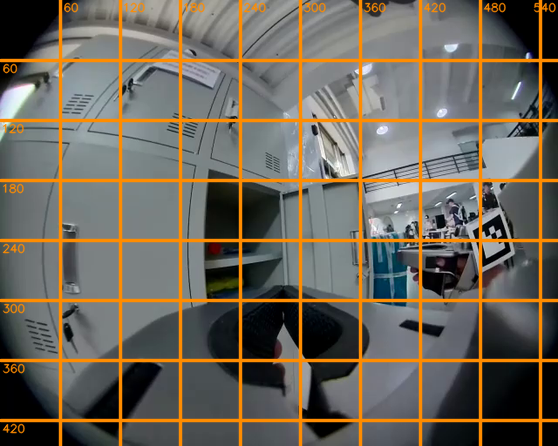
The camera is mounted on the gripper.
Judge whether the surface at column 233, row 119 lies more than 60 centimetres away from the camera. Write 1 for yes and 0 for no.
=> 0
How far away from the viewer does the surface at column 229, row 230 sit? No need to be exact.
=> 65 centimetres
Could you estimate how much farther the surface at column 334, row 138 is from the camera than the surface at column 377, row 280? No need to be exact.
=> 338 centimetres
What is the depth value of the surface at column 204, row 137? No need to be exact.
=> 25 centimetres
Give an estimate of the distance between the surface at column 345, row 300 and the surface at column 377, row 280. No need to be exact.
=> 141 centimetres
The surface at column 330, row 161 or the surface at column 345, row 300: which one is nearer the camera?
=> the surface at column 345, row 300
